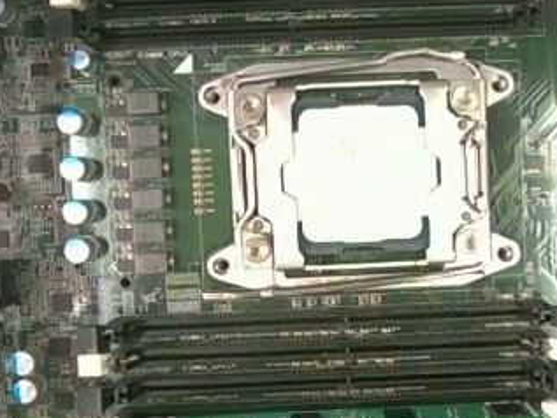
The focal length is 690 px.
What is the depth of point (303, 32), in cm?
22.4
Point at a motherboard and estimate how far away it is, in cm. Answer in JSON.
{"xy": [301, 176], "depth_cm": 22.3}
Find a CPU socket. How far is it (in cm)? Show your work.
Location: (361, 185)
Edges: (230, 176), (486, 165)
Size in the image = sqrt((486 - 230)^2 + (176 - 165)^2) = 256 px
Actual size ≈ 8.3 cm
Depth = focal length * actual size / size in the image = 690 * 8.3 / 256 = 22.4 cm
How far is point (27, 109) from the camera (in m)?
0.23
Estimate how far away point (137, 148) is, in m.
0.23
